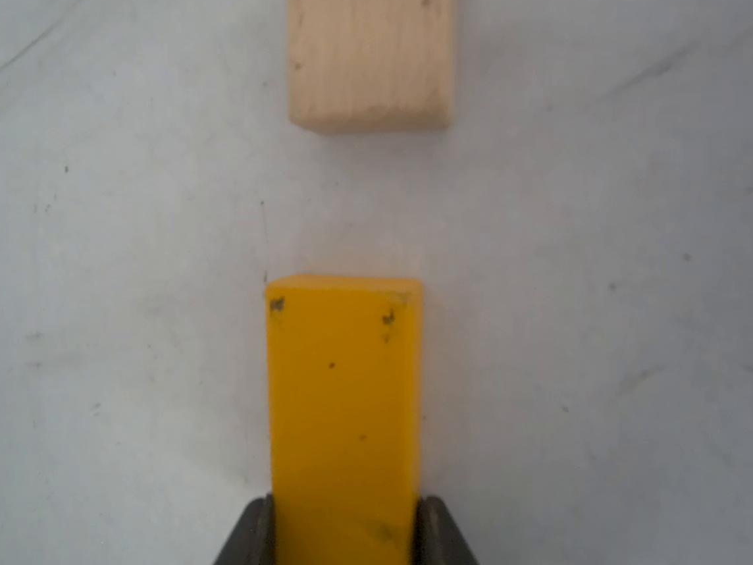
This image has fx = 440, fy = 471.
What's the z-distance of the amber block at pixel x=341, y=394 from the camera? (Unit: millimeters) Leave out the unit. 80
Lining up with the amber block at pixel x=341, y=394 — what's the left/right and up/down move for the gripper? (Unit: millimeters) 2 to the left and 33 up
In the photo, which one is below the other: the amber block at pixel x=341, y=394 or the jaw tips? the jaw tips
